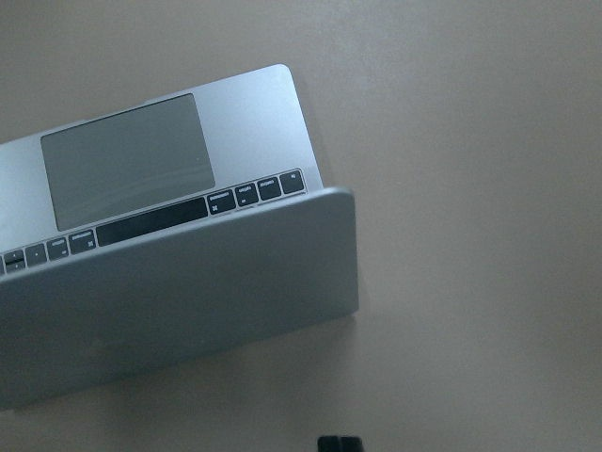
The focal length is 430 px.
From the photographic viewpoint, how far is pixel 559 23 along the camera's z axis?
368 mm

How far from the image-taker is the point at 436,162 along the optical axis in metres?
0.357

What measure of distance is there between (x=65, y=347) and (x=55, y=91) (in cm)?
25.5

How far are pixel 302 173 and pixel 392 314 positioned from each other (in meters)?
0.133

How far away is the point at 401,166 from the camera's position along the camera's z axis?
0.359 m

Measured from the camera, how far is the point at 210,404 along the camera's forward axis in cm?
34.2

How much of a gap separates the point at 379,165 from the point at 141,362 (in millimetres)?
236

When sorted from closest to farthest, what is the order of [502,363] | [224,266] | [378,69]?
[224,266] < [502,363] < [378,69]

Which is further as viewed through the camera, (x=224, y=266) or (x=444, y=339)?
(x=444, y=339)

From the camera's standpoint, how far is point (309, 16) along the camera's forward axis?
15.00 inches

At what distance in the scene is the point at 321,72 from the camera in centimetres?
37.3

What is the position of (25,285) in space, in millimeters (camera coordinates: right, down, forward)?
(-99, 22, 156)

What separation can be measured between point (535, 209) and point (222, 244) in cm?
28.5

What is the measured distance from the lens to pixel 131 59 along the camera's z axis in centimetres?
38.4

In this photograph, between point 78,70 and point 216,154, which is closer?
point 216,154

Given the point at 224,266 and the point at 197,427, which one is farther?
the point at 197,427

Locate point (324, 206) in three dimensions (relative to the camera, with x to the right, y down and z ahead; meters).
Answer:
(0.008, -0.006, 0.156)

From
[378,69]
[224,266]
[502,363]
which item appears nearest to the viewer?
[224,266]

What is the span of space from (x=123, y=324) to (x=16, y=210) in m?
0.215

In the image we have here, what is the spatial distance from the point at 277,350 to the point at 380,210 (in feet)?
0.459

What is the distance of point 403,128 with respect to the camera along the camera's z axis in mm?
363

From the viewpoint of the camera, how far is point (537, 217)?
0.347 m

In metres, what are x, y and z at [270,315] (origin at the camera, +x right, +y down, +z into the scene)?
(-0.020, 0.059, 0.280)
